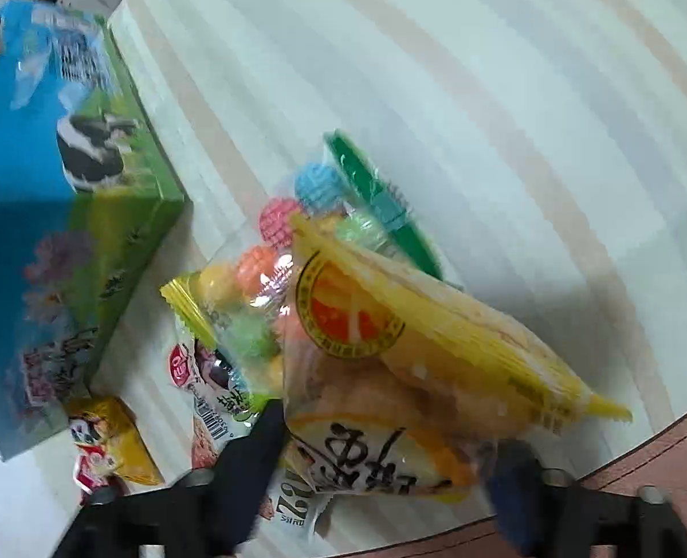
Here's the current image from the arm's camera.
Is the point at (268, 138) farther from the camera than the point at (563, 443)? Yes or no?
yes

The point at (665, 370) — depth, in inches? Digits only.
3.2

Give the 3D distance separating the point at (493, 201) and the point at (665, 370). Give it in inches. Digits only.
3.4

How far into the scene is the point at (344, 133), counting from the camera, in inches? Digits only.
4.8

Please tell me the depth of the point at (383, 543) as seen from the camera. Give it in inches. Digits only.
5.4

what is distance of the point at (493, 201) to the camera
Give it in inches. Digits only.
4.0

